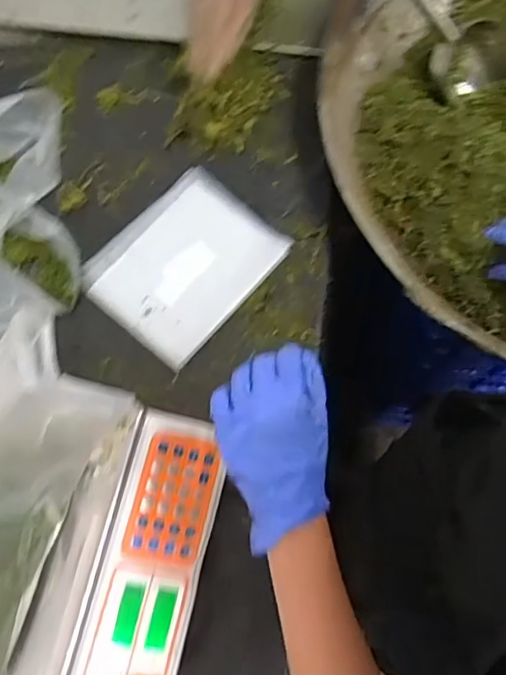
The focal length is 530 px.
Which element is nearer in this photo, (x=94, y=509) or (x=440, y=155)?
(x=94, y=509)

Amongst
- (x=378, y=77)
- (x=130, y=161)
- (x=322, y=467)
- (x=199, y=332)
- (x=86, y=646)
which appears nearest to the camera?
(x=322, y=467)

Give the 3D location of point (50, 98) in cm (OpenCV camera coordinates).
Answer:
(-22.9, -26.9, 59.9)

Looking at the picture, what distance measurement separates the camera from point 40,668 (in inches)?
17.79

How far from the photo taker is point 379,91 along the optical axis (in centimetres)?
80.9

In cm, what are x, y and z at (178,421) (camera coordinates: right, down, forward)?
(-7.7, 8.7, 54.9)

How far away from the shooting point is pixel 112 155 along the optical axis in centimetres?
72.0

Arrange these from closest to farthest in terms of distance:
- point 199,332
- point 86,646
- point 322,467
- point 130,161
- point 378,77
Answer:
point 322,467
point 86,646
point 199,332
point 130,161
point 378,77

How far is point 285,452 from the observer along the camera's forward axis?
14.61 inches

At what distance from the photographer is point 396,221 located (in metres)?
0.71

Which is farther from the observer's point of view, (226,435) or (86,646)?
(86,646)

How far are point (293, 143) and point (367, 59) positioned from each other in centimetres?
19.5

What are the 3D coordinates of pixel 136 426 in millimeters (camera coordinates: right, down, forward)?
(-112, 86, 511)

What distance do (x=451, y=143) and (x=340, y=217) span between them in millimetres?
166

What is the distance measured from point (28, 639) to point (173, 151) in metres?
0.59

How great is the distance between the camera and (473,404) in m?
0.52

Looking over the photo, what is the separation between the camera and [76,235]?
687 mm

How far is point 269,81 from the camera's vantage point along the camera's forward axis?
75.7cm

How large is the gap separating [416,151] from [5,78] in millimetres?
597

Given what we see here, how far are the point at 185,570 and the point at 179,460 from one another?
10.5cm

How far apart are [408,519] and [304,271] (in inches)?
12.40

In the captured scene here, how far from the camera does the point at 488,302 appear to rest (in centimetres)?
65.6

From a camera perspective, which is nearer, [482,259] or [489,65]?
[482,259]
